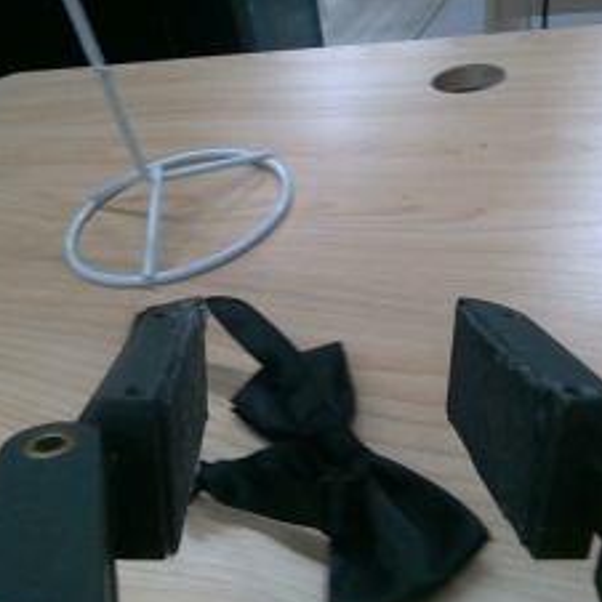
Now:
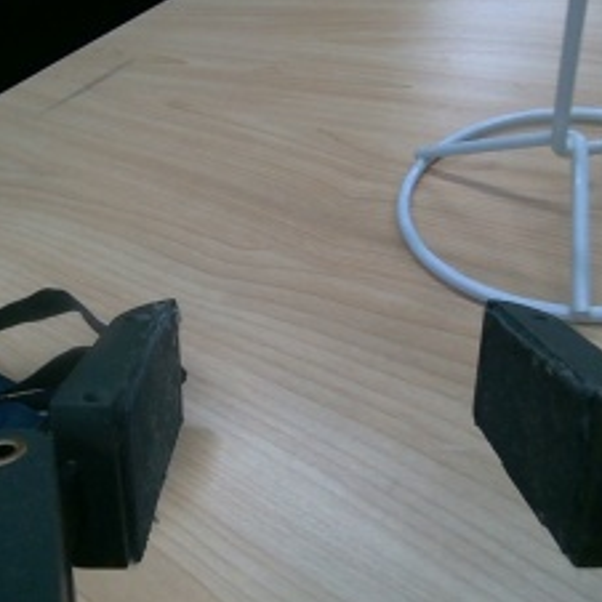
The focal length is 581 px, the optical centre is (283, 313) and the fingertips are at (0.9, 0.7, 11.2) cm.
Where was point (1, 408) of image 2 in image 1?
out of view
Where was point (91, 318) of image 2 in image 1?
out of view
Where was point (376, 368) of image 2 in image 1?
[27, 337]
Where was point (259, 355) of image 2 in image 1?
out of view
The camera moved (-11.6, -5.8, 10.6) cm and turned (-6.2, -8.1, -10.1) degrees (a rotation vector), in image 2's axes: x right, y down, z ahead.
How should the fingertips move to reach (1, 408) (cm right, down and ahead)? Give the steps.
Same point in image 1: out of view, so can't triangulate
Depth ≈ 18.8 cm
Right of the camera = (x − centre x) × depth / focal length = (1 − 283) × 18.8 / 581 = -9.1 cm
Down from the camera = (y − centre y) × depth / focal length = (408 − 313) × 18.8 / 581 = 3.1 cm
From the fingertips = (right, down, depth) − fingertips = (-9.1, 3.1, 18.8) − (0.9, 0.7, 11.2) = (-10.0, 2.4, 7.6) cm
Between the fingers? no
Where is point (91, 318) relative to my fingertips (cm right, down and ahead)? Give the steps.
Same point in image 1: out of view, so can't triangulate
Depth ≈ 19.8 cm
Right of the camera = (x − centre x) × depth / focal length = (91 − 283) × 19.8 / 581 = -6.5 cm
Down from the camera = (y − centre y) × depth / focal length = (318 − 313) × 19.8 / 581 = 0.2 cm
From the fingertips = (right, down, depth) − fingertips = (-6.5, 0.2, 19.8) − (0.9, 0.7, 11.2) = (-7.4, -0.5, 8.6) cm
Between the fingers? no
